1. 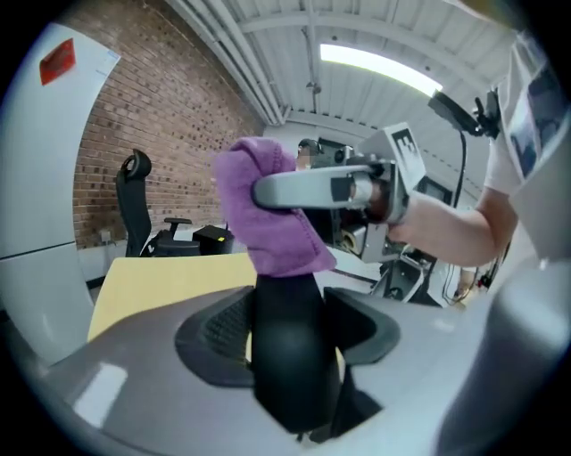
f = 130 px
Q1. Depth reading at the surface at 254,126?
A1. Around 212.6 cm

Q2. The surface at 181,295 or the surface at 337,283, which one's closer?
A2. The surface at 181,295

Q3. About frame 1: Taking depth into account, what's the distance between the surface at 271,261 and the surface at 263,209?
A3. Around 4.6 cm

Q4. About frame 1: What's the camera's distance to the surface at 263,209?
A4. Around 10.8 cm

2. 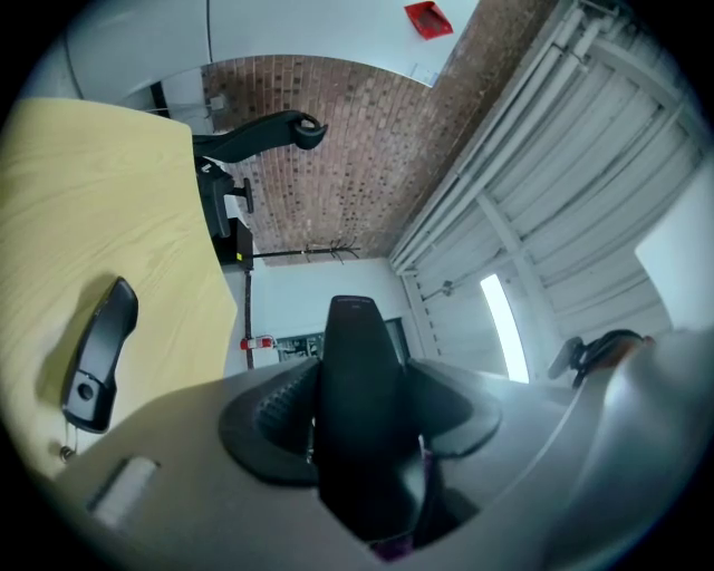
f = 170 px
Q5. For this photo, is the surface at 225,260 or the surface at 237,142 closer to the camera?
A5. The surface at 237,142

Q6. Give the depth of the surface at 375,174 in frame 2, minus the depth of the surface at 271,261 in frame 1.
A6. 131.3 cm

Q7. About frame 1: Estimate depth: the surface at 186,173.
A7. Around 126.0 cm

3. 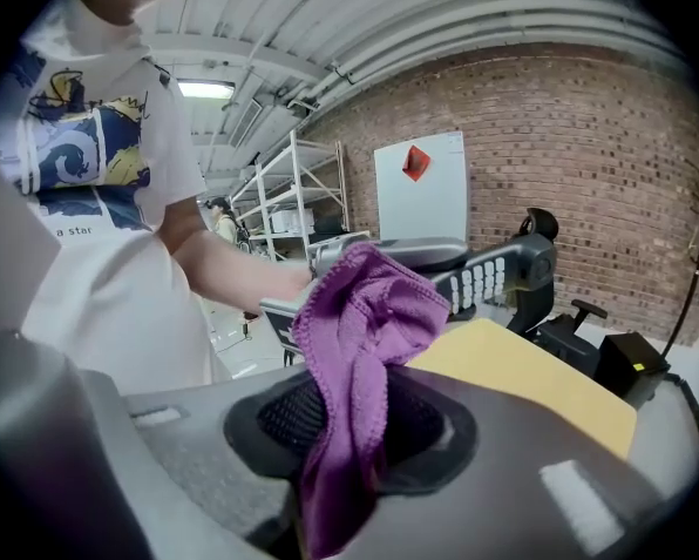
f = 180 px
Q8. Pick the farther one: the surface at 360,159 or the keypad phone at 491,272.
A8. The surface at 360,159

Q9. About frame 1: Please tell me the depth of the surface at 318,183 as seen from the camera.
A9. Around 9.7 cm

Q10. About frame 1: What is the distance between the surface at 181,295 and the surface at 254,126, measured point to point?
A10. Around 270.7 cm

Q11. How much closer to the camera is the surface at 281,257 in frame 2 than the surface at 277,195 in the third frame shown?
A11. 43.8 cm

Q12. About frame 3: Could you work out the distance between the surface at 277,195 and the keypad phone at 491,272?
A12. Around 339.9 cm

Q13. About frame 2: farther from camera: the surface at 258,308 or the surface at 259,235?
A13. The surface at 258,308

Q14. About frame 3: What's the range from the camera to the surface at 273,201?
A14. Around 181.0 cm

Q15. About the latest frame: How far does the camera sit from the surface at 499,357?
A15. Around 37.8 cm

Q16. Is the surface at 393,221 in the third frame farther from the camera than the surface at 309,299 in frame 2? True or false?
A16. False

